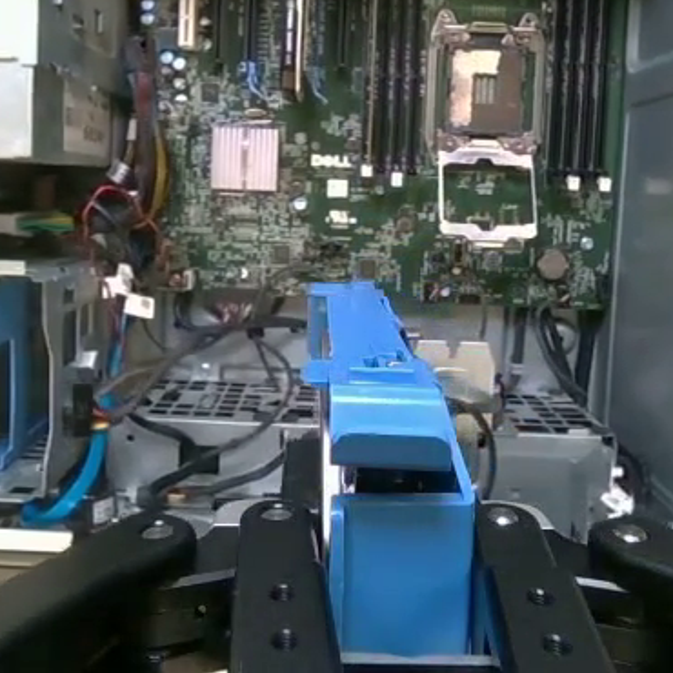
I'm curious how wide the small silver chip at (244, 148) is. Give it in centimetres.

4.5

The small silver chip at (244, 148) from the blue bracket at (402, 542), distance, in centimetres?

39.5

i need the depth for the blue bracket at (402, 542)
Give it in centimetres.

10.9

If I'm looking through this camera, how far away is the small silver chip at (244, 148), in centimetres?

48.3

